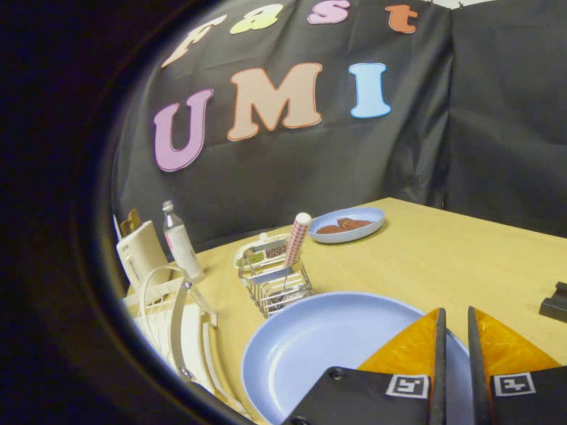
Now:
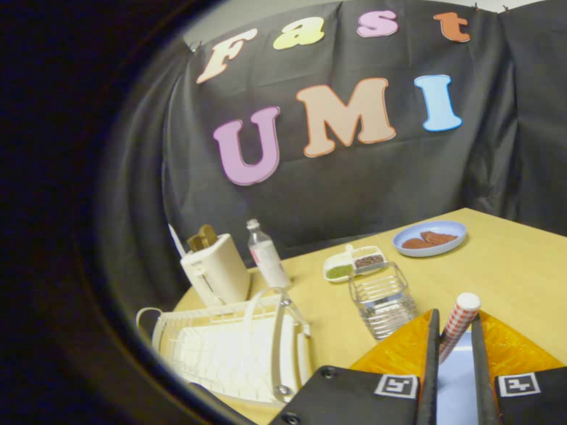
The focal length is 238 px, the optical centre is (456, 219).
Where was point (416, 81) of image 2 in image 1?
[351, 68]
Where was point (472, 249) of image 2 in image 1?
[389, 235]
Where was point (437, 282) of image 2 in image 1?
[348, 267]
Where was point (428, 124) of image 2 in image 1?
[355, 110]
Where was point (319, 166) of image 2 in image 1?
[242, 151]
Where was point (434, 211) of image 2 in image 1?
[356, 200]
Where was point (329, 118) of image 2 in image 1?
[257, 102]
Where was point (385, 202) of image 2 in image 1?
[305, 191]
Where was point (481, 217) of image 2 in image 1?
[403, 205]
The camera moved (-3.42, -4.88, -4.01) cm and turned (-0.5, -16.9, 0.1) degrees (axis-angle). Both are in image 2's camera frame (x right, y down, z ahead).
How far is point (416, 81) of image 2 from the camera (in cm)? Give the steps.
In image 1: (351, 68)
Lens distortion: too large to triangulate
Depth by eye ≈ 81.8 cm
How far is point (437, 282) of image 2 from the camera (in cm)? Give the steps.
In image 1: (348, 267)
Lens distortion: too large to triangulate
Depth by eye ≈ 45.5 cm
